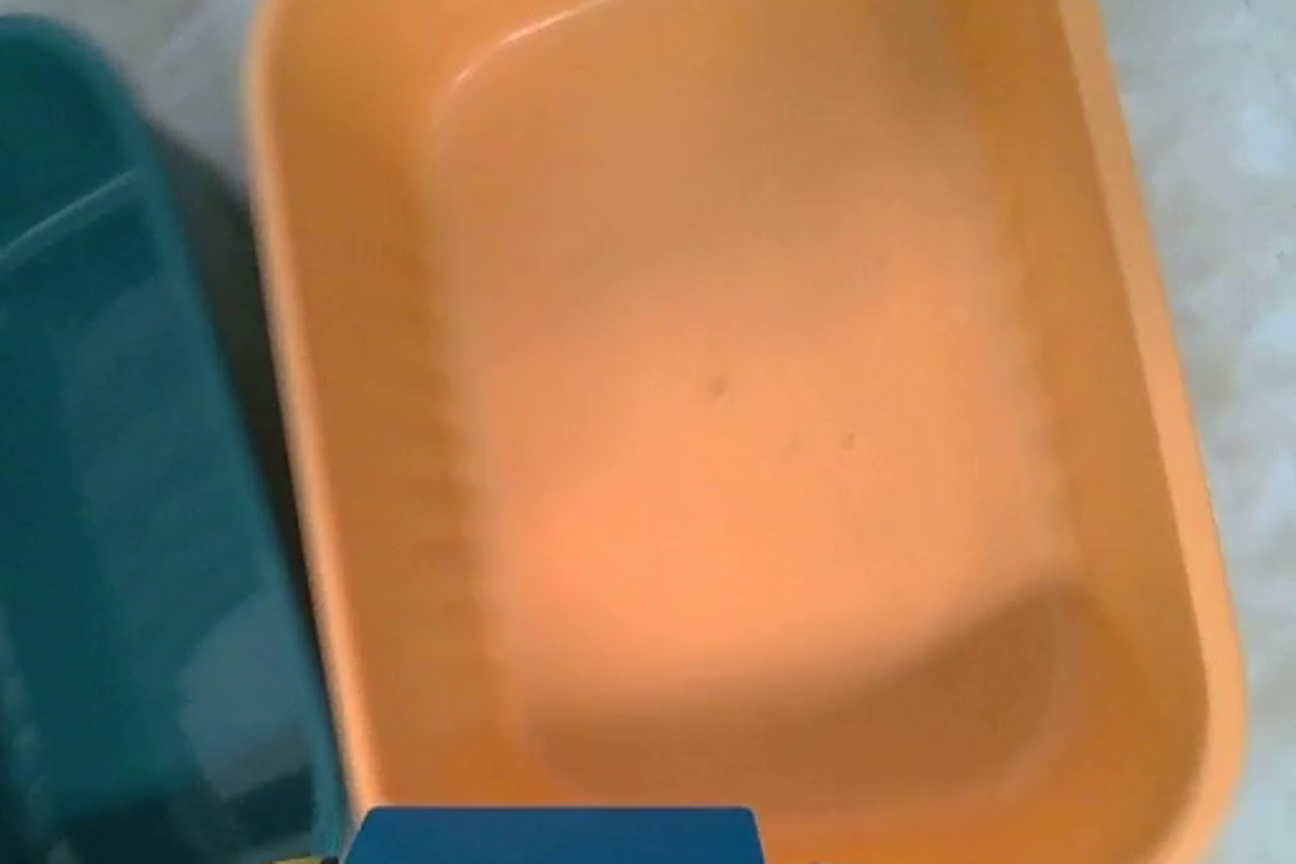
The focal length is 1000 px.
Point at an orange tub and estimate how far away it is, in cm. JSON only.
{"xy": [746, 448], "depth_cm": 24.5}
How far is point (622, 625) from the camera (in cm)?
25.4
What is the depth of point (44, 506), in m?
0.317
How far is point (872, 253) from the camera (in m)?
0.235
